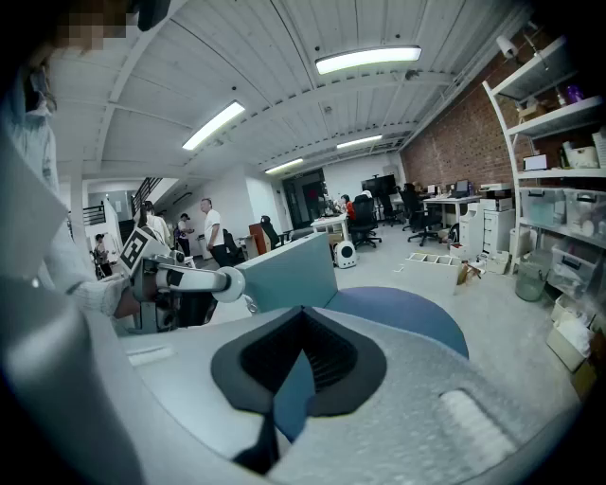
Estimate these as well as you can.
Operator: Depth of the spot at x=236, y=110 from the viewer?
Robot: 139.8 centimeters or so.
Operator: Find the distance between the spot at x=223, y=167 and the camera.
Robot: I'd estimate 358.8 centimeters.
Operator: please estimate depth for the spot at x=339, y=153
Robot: Depth: 429.1 centimeters.
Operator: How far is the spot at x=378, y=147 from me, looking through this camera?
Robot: 411.2 centimeters.
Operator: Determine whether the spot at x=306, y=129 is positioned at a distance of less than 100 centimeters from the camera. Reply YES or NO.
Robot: NO
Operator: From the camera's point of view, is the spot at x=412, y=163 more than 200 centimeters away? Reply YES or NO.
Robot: YES
